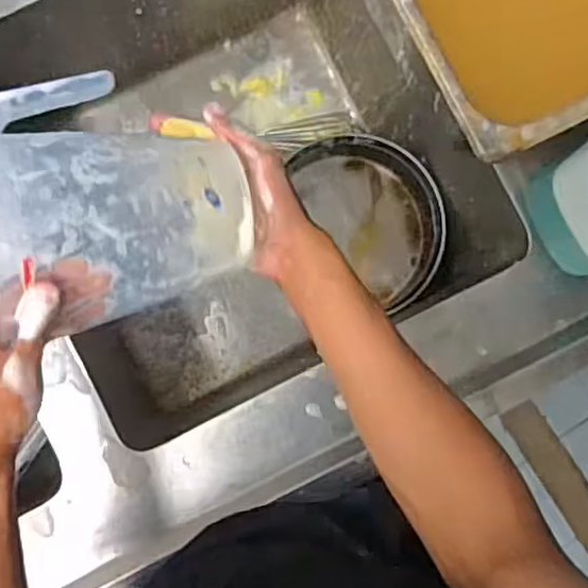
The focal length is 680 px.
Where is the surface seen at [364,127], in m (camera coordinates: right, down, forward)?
(0.093, -0.230, 0.935)

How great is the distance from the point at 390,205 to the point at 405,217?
0.025 metres

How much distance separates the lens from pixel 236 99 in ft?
3.161

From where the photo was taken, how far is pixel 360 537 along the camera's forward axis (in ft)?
1.681

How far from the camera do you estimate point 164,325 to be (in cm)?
92.9

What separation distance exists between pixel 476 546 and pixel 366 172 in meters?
0.589

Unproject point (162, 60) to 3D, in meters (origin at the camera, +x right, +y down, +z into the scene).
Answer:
(-0.186, -0.325, 0.926)

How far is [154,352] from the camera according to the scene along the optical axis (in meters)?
0.924

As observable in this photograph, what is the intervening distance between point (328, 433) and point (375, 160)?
0.422 metres

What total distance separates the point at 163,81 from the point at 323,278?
0.570 meters

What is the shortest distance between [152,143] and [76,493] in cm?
36.3

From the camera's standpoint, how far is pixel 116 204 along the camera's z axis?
0.426 metres

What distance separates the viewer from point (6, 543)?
418mm

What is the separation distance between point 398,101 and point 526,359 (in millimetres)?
378

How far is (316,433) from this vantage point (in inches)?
25.86

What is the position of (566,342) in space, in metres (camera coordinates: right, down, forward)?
(0.259, 0.047, 0.670)

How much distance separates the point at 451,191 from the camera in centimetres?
81.7

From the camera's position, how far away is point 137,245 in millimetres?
435
